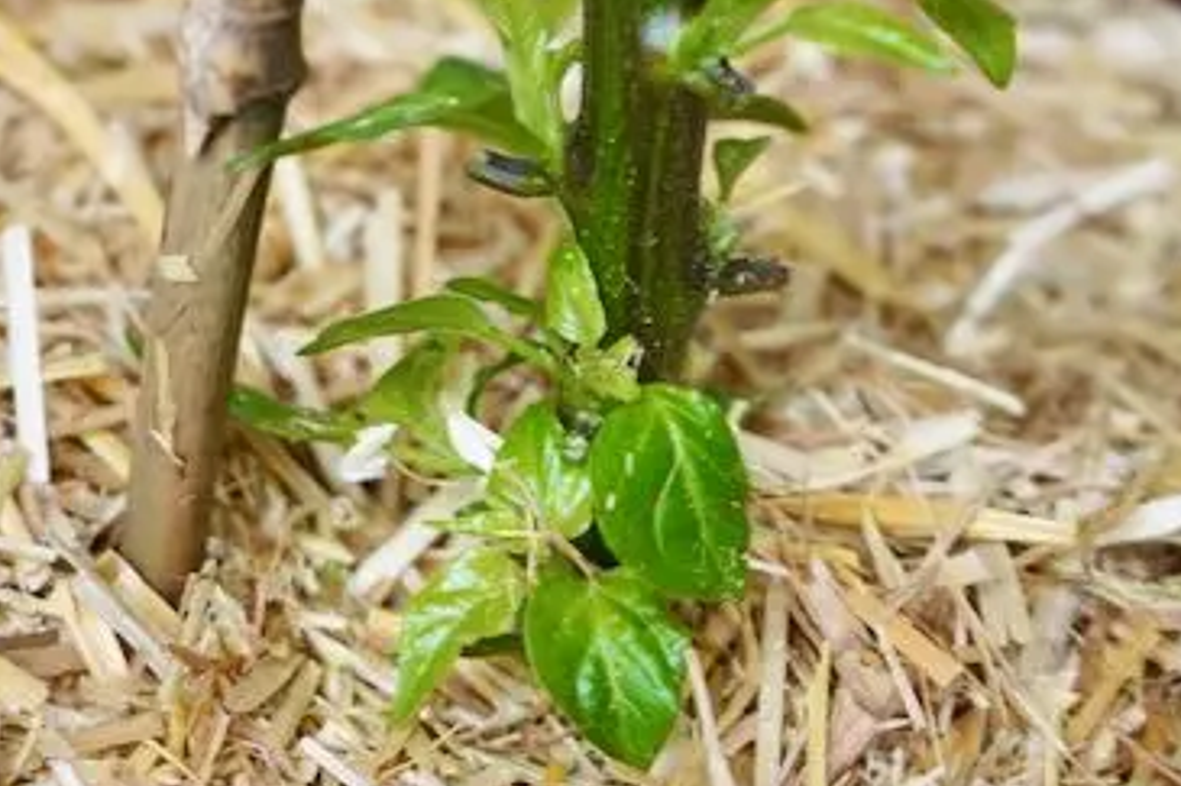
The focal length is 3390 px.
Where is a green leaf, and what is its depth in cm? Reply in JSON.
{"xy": [425, 111], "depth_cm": 35.7}
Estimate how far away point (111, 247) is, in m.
0.461
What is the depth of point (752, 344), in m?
0.451
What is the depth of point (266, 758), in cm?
38.7
